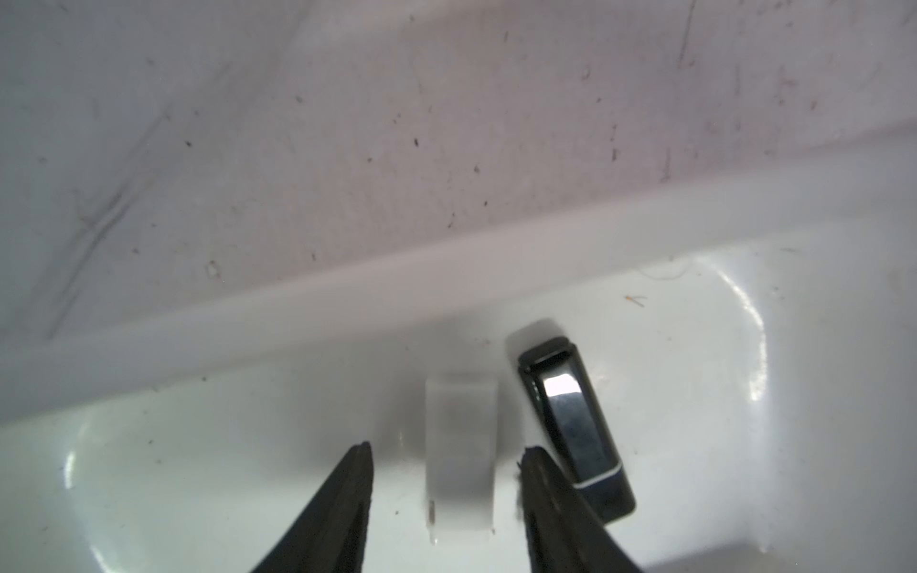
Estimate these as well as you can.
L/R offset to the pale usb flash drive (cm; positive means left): -0.2
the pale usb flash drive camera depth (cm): 9.6
